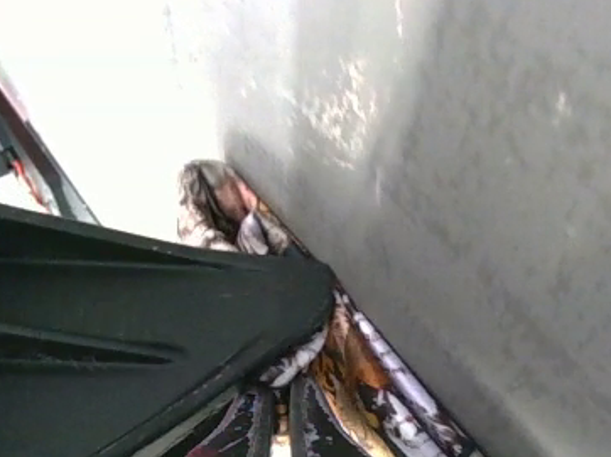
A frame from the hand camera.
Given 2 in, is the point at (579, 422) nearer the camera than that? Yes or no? no
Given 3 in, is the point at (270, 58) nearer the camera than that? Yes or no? no
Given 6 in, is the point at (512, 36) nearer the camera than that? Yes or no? yes
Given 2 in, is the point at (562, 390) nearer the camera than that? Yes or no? no
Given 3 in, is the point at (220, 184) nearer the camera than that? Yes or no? no
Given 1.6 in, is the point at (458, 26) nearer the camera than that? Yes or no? no
